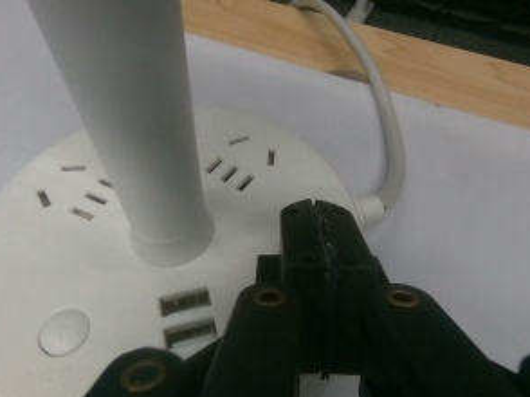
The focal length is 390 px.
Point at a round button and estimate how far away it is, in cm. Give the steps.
Position in the image: (62, 329)
Edges: (54, 313), (73, 351)
Apparent size = sqrt((73 - 54)^2 + (351 - 313)^2) = 42 px
Real size ≈ 1.1 cm
Depth = focal length * real size / apparent size = 390 * 1.1 / 42 = 10.2 cm
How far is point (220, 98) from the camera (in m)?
0.200
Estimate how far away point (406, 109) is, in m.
0.205
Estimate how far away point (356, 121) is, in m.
0.197
